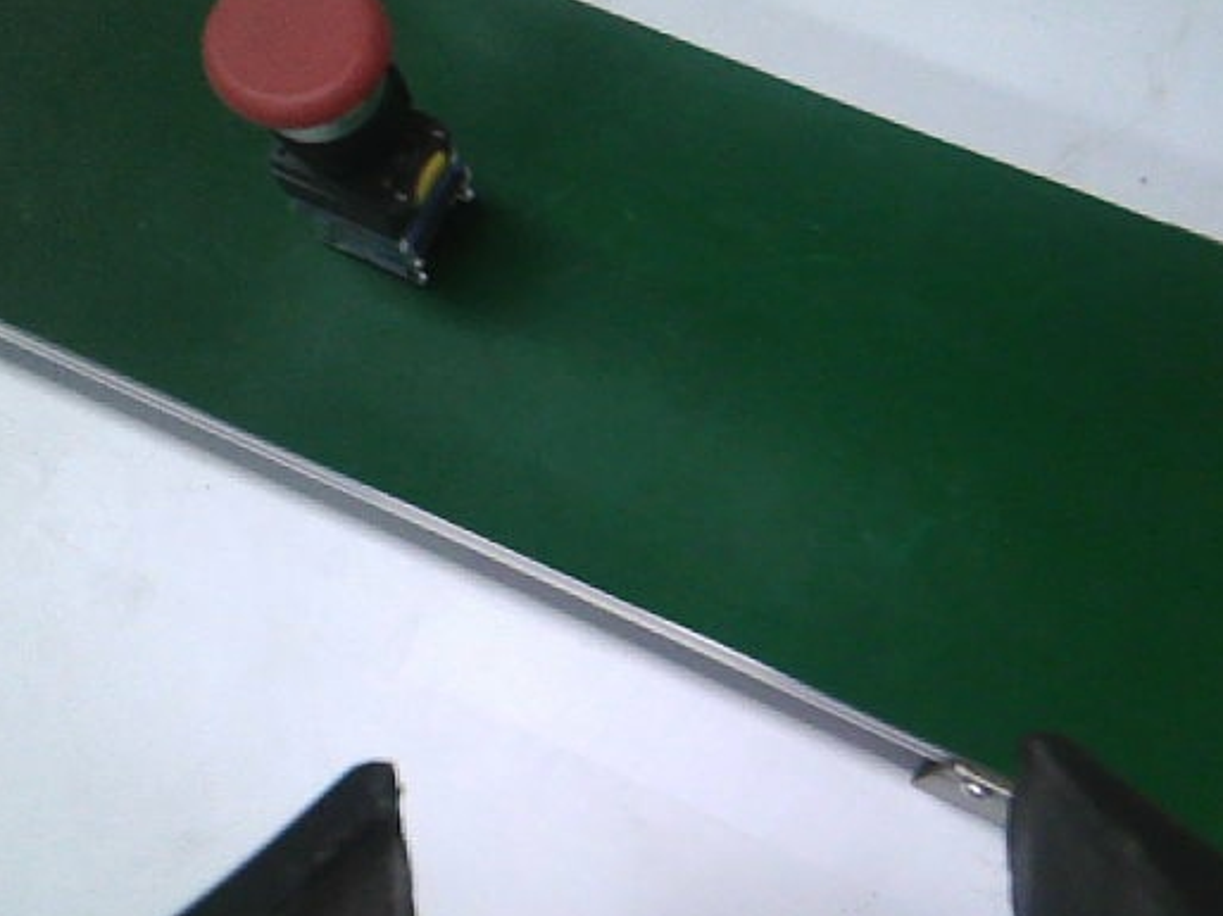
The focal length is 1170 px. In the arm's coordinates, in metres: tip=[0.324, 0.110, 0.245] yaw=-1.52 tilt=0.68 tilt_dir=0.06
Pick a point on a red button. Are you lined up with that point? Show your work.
Red button: pixel (293, 46)
Spot straight below the gripper: (733, 889)
Gap right in the picture ~ -0.086 m
Gap up in the picture ~ 0.165 m
Picture right, in the arm's axes = (cos(yaw), sin(yaw)) = (cos(-1.52), sin(-1.52)) = (0.051, -0.999)
Picture up, in the arm's axes = (-sin(yaw), cos(yaw)) = (0.999, 0.051)
Move = gap right * picture right + gap up * picture up = -0.086 * (0.051, -0.999) + 0.165 * (0.999, 0.051) = (0.160, 0.094) m
New position = tip + move = (0.324, 0.110) + (0.160, 0.094) = (0.484, 0.204) m
Distance to move = sqrt(0.160**2 + 0.094**2) = 0.186 m
Lined up (within 0.02 m)? 0.186 >= 0.02, so no
